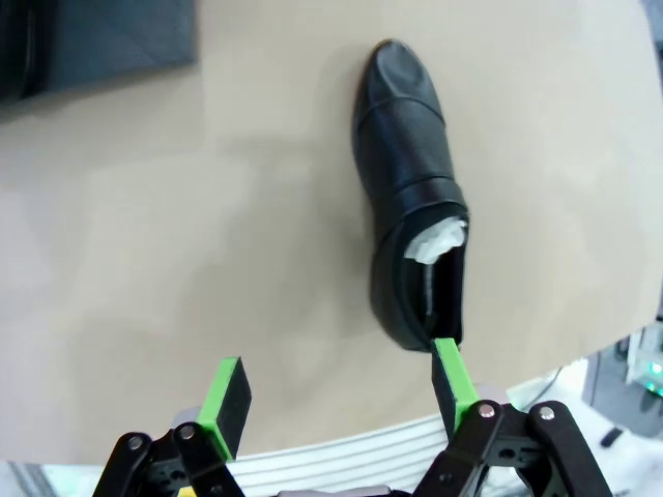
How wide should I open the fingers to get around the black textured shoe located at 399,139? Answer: 72 millimeters
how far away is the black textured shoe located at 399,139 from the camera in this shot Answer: 286 millimeters
